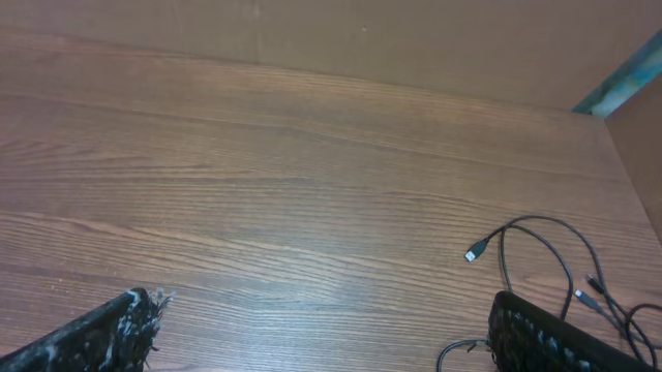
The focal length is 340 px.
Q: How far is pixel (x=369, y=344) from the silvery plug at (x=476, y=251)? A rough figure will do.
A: It comes to 22 cm.
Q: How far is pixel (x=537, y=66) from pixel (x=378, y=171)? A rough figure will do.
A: It comes to 37 cm.
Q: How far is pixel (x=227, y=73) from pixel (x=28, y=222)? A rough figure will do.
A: It comes to 40 cm.
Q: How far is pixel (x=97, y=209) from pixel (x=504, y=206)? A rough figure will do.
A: It comes to 64 cm.
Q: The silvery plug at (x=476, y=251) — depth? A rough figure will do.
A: Roughly 51 cm.
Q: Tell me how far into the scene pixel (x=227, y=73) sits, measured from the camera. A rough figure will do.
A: Approximately 66 cm.
